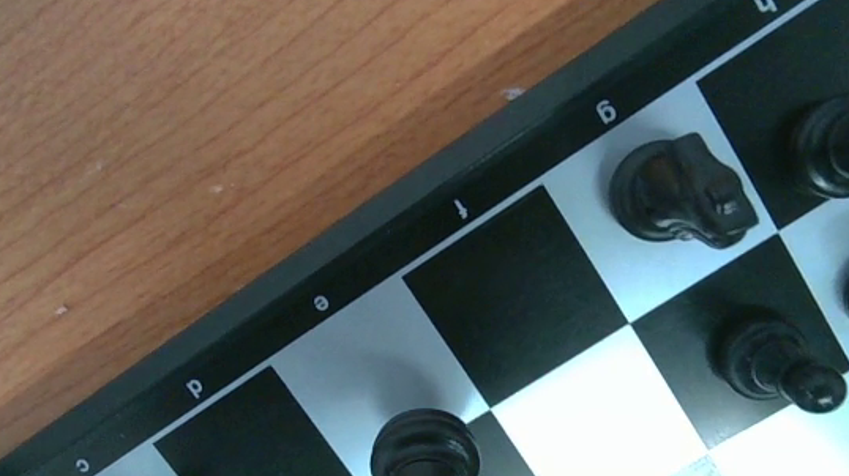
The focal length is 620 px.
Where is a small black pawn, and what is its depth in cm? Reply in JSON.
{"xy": [766, 361], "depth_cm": 11.0}
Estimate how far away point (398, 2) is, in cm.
12.3
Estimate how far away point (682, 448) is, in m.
0.123
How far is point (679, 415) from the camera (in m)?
0.122
